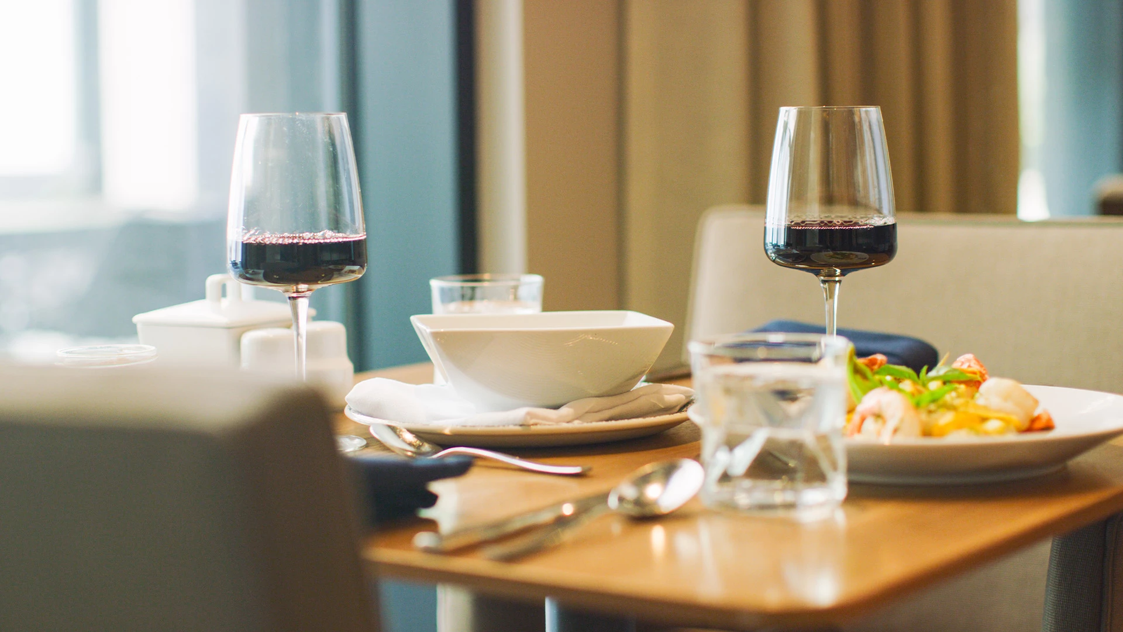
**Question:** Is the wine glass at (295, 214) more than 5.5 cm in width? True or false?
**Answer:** True

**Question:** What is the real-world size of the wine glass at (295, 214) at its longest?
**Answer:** 23 cm

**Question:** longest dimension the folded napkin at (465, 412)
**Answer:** 23 cm

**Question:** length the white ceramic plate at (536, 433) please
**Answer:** 22 cm

